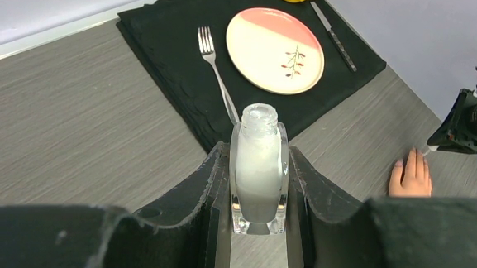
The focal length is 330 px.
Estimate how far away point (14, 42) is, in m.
0.490
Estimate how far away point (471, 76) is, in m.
0.699
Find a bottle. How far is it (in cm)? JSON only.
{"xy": [259, 143], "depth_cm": 11.2}
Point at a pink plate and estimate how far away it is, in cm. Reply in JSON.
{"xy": [274, 50], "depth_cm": 64.5}
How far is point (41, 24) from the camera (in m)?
0.519
